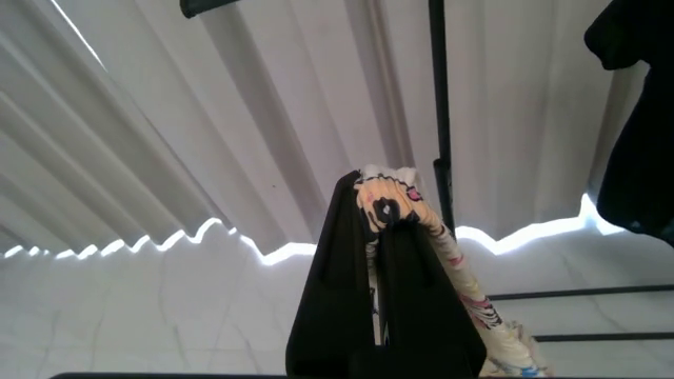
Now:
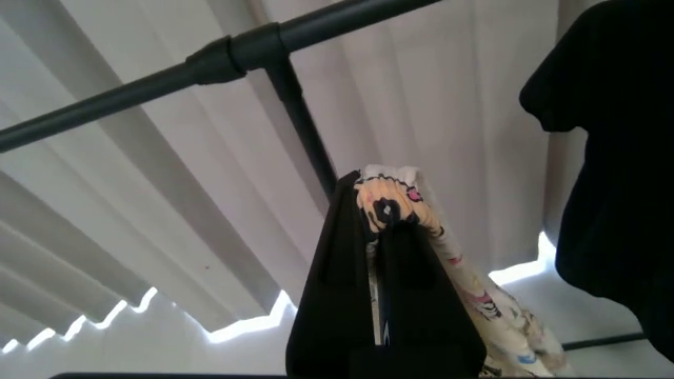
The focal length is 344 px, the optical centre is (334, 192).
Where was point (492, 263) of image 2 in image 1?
[535, 214]
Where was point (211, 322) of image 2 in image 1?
[264, 247]
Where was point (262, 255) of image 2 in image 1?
[323, 184]
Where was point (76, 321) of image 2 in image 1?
[141, 238]
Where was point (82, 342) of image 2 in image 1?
[145, 257]
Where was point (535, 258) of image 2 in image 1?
[576, 215]
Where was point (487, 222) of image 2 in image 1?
[536, 172]
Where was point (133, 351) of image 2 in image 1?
[192, 267]
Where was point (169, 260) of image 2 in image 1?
[240, 181]
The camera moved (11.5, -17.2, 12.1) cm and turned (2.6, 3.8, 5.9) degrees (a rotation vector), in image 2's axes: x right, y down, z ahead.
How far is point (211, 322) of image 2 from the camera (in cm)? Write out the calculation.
Same point in image 1: (264, 247)
Lens distortion: small
Corrected for the turn = (264, 247) rotated by (-2.6, -3.8, -5.9) degrees = (246, 272)
Parallax in y = 272 − 322 = -50 px
Pixels from centre = 272 − 192 = 80 px
Depth = (focal length × move down − pixels from centre × move ahead) ÷ parallax = (344 × (-17.2) − 80 × 12.1) ÷ (-50) = (-5916.8 − 968) ÷ (-50) = -6884.8 ÷ (-50) = 137.7 cm
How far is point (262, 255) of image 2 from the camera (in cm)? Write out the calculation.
Same point in image 1: (323, 184)
Lens distortion: small
Corrected for the turn = (323, 184) rotated by (-2.6, -3.8, -5.9) degrees = (300, 202)
Parallax in y = 202 − 255 = -53 px
Pixels from centre = 202 − 192 = 10 px
Depth = (focal length × move down − pixels from centre × move ahead) ÷ parallax = (344 × (-17.2) − 10 × 12.1) ÷ (-53) = (-5916.8 − 121) ÷ (-53) = -6037.8 ÷ (-53) = 113.9 cm
